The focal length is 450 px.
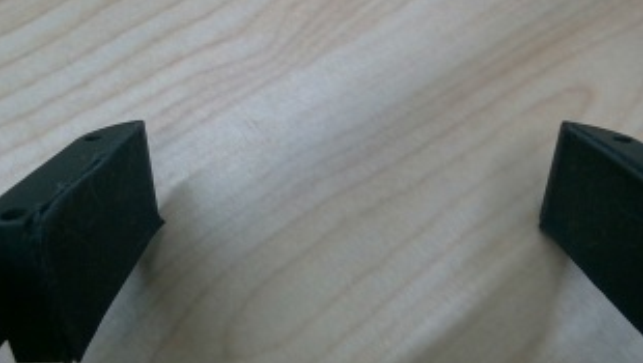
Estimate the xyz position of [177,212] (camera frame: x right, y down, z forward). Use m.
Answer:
(-0.033, 0.007, 0.103)

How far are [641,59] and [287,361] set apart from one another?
0.12 m

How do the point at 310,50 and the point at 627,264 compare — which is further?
the point at 310,50

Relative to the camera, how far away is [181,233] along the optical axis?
0.10 metres

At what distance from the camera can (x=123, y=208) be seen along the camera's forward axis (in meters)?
0.08

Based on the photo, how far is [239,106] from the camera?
111 millimetres

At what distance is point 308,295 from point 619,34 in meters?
0.11

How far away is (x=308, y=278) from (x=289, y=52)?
58 millimetres

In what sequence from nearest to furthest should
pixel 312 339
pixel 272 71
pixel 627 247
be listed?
pixel 627 247 → pixel 312 339 → pixel 272 71

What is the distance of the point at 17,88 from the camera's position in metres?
0.11

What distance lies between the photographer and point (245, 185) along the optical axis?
105mm

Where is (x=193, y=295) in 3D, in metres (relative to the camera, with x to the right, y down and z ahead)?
(-0.027, 0.024, 0.097)

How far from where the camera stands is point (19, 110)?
4.34 inches

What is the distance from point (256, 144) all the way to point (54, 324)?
0.192 ft

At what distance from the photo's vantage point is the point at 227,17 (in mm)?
120

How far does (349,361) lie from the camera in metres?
0.09

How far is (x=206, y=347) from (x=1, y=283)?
4.5cm

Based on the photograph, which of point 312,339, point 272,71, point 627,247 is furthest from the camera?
point 272,71

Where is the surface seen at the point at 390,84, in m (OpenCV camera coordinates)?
(0.018, -0.025, 0.113)

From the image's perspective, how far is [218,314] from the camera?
0.10 metres

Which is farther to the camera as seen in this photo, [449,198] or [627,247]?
[449,198]

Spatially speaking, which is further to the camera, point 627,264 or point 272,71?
point 272,71

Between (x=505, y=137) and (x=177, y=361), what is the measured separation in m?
0.09
